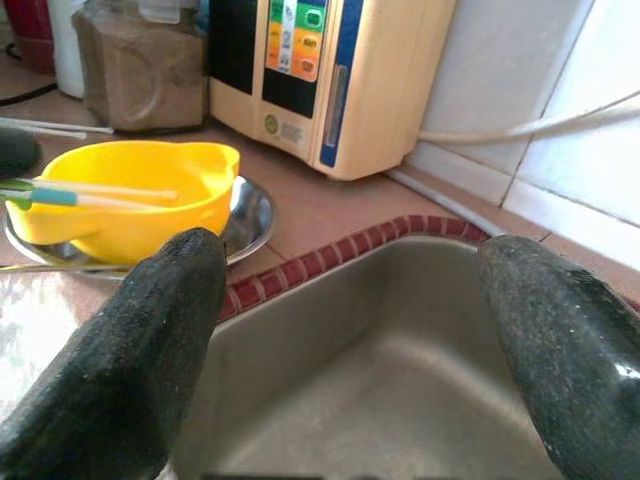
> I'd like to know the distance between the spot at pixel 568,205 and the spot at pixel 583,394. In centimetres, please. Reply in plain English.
The spot at pixel 583,394 lies at a distance from the spot at pixel 568,205 of about 38.7 cm.
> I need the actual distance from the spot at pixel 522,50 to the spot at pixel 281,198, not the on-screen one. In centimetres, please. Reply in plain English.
The vector from the spot at pixel 522,50 to the spot at pixel 281,198 has a length of 27.5 cm.
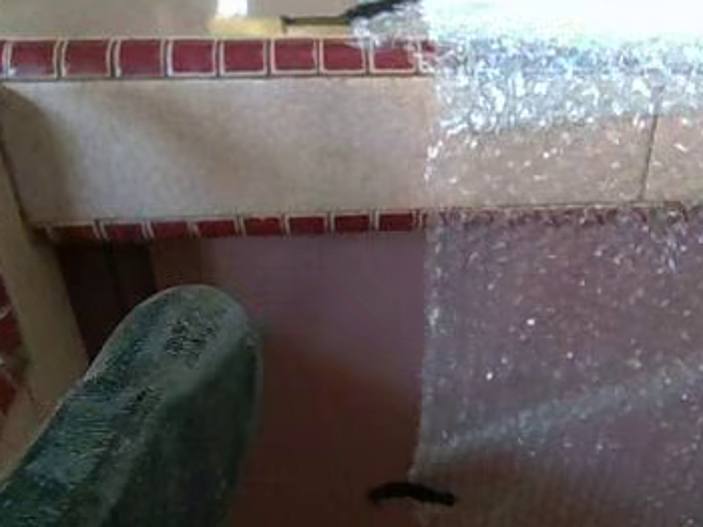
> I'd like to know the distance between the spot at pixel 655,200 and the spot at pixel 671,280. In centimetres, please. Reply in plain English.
The spot at pixel 671,280 lies at a distance from the spot at pixel 655,200 of about 5.4 cm.
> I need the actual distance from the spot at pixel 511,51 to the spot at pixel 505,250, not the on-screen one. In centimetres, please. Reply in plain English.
The vector from the spot at pixel 511,51 to the spot at pixel 505,250 has a length of 9.5 cm.
